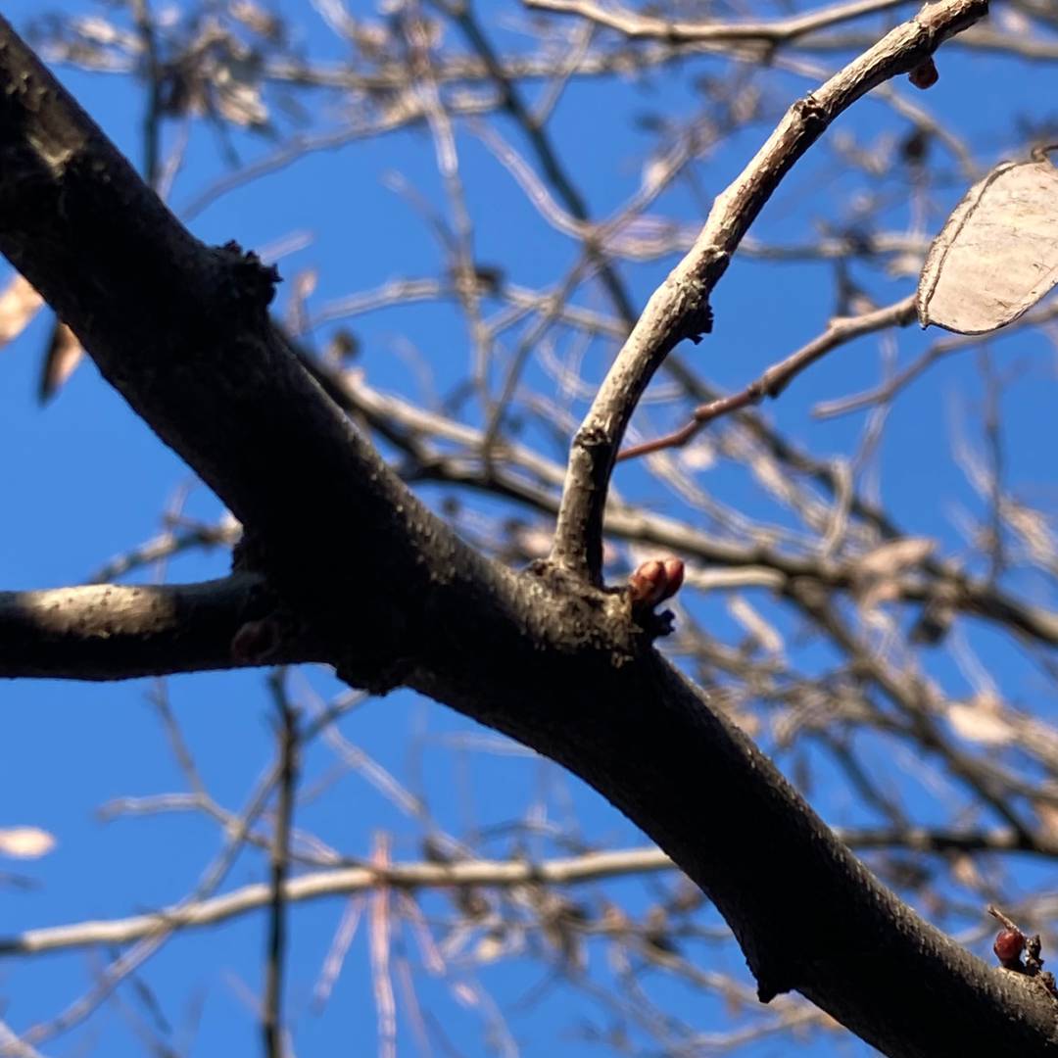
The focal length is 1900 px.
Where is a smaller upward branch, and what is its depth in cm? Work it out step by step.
Pixel: (780, 372)
Opposite edges: (619, 461), (913, 299)
Span in the image = √((913 - 619)² + (461 - 299)²) = 336 px
True span ≈ 4.1 cm
Distance = focal length · true span / span in the image = 1900 · 4.1 / 336 = 23.2 cm
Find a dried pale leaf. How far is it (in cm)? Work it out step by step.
Pixel: (60, 360)
Opposite edges: (44, 402), (69, 328)
Span in the image = √((69 - 44)² + (402 - 328)²) = 78 px
True span ≈ 1.1 cm
Distance = focal length · true span / span in the image = 1900 · 1.1 / 78 = 26.8 cm
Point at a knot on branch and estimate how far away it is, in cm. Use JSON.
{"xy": [246, 279], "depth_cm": 16.5}
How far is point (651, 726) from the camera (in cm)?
18.3
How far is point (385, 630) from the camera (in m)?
0.174
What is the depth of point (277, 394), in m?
0.166
